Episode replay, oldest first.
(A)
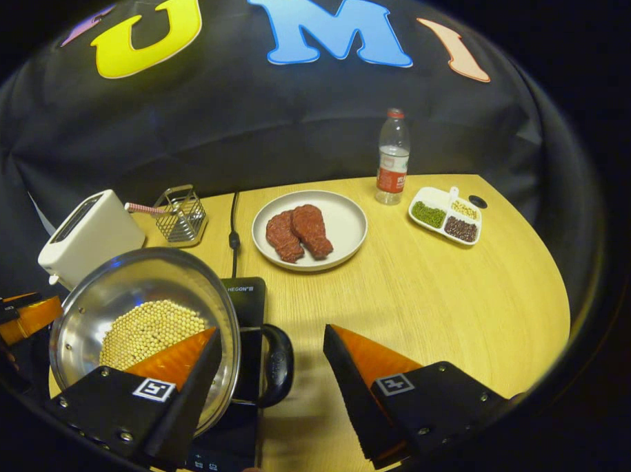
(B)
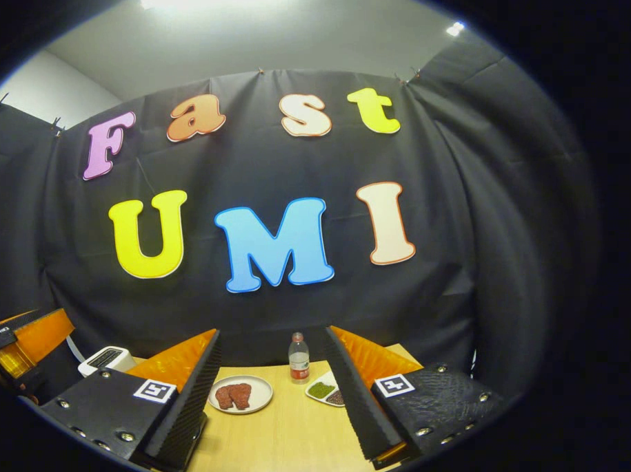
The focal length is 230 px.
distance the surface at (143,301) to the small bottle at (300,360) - 56.0 cm
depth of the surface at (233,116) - 63.4 cm
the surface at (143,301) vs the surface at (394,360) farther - The surface at (143,301)
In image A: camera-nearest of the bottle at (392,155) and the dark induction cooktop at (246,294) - The dark induction cooktop
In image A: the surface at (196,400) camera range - 6.2 cm
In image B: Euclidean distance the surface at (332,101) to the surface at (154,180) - 73.1 cm
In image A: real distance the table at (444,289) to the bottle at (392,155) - 28.1 cm
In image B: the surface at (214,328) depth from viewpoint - 62.7 cm
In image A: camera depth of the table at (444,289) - 29.9 cm
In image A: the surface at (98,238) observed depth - 23.6 cm
